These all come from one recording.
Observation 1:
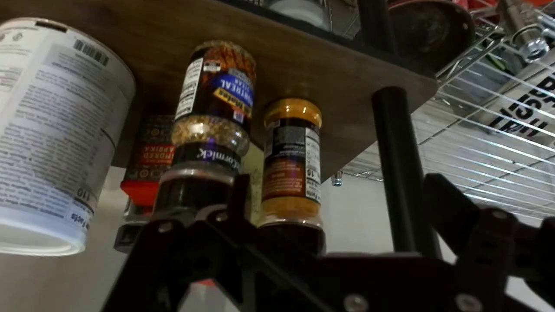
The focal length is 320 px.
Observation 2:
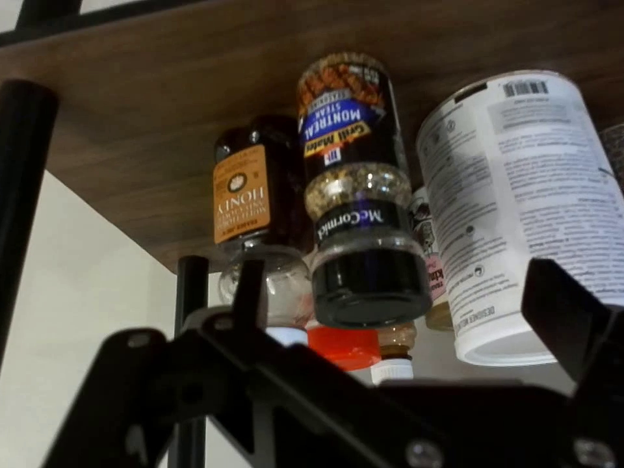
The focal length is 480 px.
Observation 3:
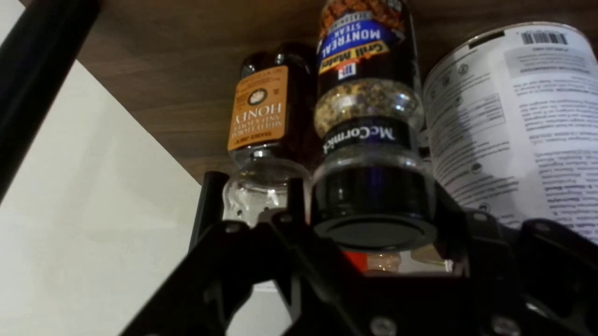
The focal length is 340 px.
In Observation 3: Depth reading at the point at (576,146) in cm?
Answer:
16.0
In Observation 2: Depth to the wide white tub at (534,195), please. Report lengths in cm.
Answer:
23.5
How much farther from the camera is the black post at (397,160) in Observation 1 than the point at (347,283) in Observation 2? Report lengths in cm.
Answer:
4.4
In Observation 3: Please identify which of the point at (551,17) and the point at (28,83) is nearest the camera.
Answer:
point at (28,83)
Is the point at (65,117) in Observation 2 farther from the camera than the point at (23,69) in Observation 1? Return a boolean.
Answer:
True
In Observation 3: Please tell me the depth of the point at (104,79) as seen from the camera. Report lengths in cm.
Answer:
26.2
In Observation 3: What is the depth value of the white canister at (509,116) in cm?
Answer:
17.7
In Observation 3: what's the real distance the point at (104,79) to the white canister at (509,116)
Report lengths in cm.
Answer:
27.5
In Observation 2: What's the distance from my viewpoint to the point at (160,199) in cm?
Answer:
35.9
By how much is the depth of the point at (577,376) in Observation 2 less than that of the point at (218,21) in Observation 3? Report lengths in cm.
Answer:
7.9
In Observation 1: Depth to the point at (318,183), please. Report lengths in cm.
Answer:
27.0
